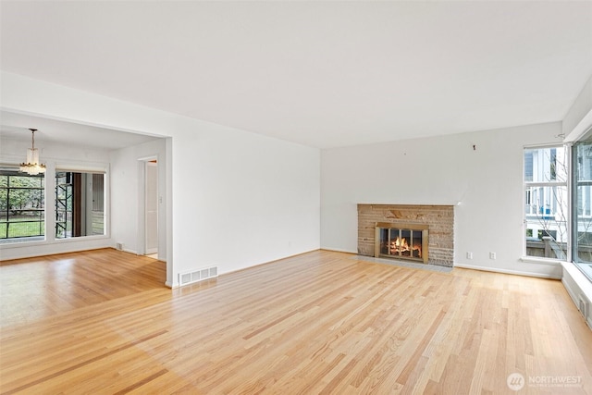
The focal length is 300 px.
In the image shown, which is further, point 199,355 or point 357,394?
point 199,355

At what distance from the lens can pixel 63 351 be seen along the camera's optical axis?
2.58m

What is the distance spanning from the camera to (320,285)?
4.48 metres

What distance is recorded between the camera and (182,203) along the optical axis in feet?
14.8

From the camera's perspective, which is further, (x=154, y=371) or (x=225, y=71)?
(x=225, y=71)

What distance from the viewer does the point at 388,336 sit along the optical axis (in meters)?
2.85

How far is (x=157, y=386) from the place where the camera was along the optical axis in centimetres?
209

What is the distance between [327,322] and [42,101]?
12.6 ft

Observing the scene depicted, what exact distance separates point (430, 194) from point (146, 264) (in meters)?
5.93

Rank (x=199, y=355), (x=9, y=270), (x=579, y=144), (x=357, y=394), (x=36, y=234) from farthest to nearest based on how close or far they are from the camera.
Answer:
(x=36, y=234), (x=9, y=270), (x=579, y=144), (x=199, y=355), (x=357, y=394)

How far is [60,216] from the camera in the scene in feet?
24.3

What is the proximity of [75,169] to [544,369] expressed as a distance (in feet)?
30.3

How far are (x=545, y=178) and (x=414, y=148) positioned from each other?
2204 mm

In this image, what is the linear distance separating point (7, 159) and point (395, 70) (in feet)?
26.3

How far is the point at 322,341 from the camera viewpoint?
273 centimetres

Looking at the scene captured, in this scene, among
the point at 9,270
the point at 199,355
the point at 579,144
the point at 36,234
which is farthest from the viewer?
the point at 36,234

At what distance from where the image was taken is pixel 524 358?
8.07 ft

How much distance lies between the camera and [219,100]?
3.79 meters

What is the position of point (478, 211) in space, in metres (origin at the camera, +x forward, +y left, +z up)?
(5.47, -3.39, -0.26)

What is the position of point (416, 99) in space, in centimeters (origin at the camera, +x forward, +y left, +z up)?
(374, -153, 124)

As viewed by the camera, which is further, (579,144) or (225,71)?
(579,144)

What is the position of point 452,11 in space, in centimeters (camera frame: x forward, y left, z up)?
(196, -104, 123)

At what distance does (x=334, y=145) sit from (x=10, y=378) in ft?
20.6
